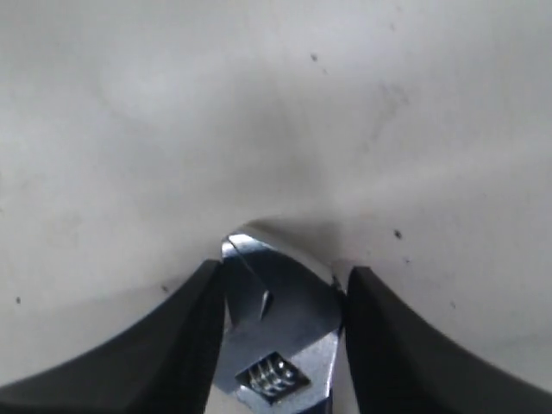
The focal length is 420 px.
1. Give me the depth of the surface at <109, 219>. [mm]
131 millimetres
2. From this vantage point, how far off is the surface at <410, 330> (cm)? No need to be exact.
8 centimetres
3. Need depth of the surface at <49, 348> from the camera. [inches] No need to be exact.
6 inches
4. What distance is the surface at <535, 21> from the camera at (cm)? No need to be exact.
11 centimetres
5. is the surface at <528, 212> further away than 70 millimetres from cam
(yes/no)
yes
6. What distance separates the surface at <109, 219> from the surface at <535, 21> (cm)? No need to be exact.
13 centimetres
